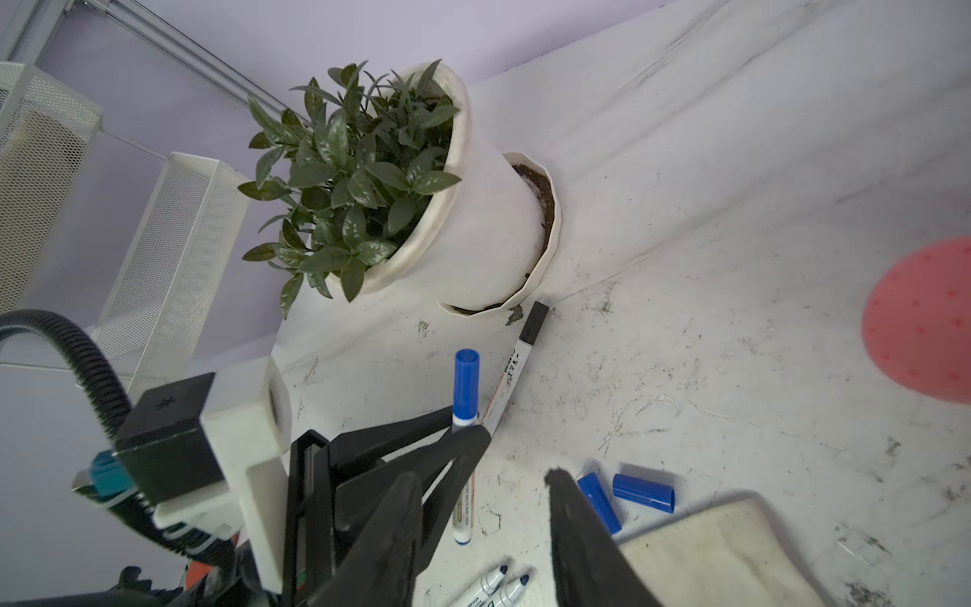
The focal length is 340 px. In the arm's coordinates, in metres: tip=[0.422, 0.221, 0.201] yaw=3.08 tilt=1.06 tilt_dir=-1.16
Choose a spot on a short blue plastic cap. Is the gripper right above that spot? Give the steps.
Short blue plastic cap: at (652, 494)
Going straight down, the gripper lands at: (648, 469)
Offset right in the picture ≈ 0.003 m
Offset up in the picture ≈ -0.012 m
Picture right, in the arm's axes = (cos(yaw), sin(yaw)) = (cos(3.08), sin(3.08)) = (-0.998, 0.062)
Picture up, in the arm's axes = (-sin(yaw), cos(yaw)) = (-0.062, -0.998)
Move = offset right × picture right + offset up × picture up = 0.003 × (-0.998, 0.062) + (-0.012) × (-0.062, -0.998) = (-0.002, 0.012) m
Target = tip + move = (0.422, 0.221) + (-0.002, 0.012) = (0.420, 0.233) m
Length of the move = √((-0.002)² + 0.012²) = 0.012 m
Lined up (within 0.02 m)? 0.012 < 0.02, so yes
